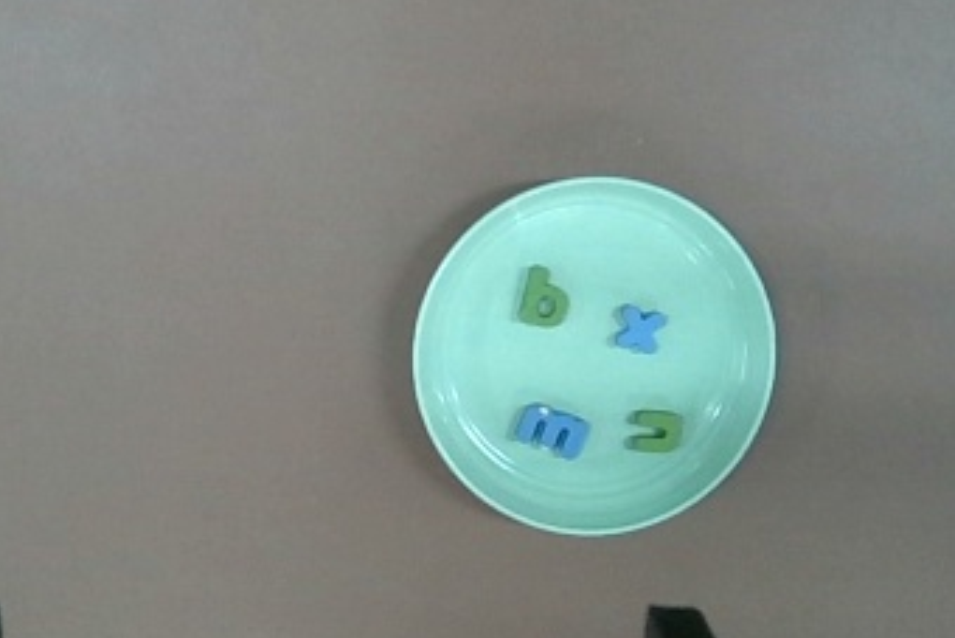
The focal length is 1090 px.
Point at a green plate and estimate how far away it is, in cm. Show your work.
Pixel: (596, 327)
Edges: (414, 356), (773, 356)
Apparent size = 773 - 414 = 359 px
Physical size ≈ 19.9 cm
Depth = focal length * physical size / apparent size = 1090 * 19.9 / 359 = 60.4 cm
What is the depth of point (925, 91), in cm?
61.1
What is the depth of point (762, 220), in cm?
61.8
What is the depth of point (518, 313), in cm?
61.6
